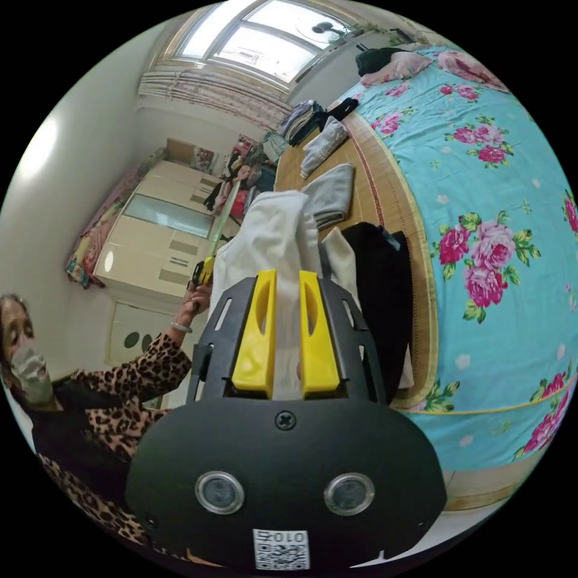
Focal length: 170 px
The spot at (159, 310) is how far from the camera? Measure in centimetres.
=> 247.3 centimetres
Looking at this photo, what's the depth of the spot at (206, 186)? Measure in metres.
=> 2.719 metres
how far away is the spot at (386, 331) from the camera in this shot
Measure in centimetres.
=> 28.8 centimetres
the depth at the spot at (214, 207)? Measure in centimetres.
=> 247.6 centimetres
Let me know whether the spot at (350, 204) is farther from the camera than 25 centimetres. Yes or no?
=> yes
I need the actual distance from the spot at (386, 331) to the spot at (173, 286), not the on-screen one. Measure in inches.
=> 102.3 inches
